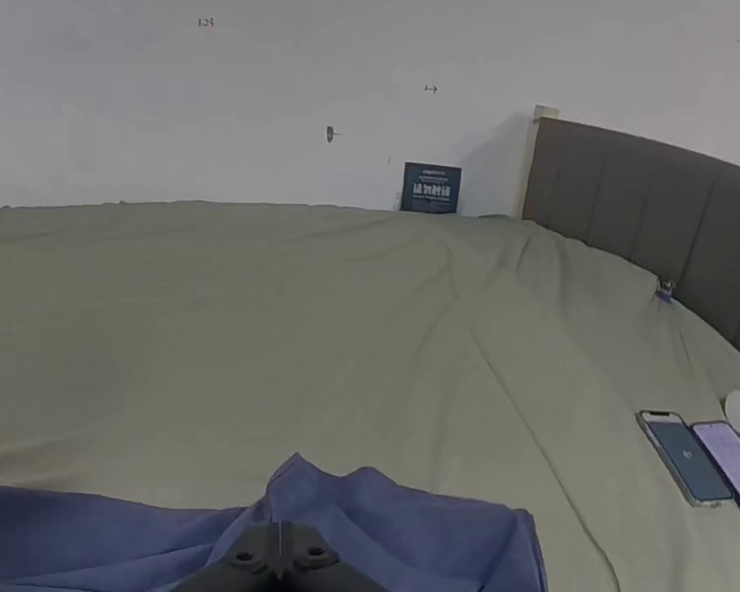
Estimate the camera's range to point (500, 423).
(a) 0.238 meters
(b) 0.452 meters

b

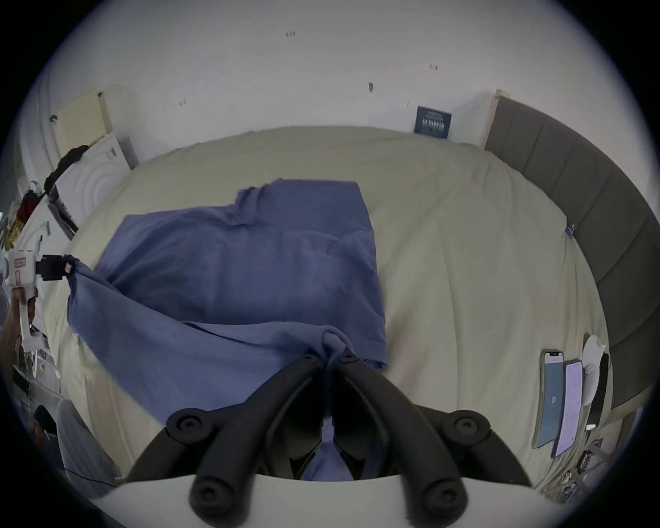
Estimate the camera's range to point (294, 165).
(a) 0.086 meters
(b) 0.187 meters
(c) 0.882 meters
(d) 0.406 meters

d

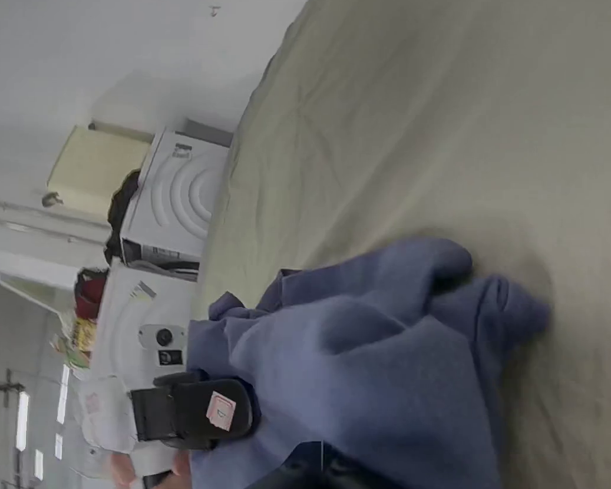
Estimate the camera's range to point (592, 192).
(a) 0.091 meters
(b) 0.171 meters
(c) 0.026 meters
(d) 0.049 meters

a

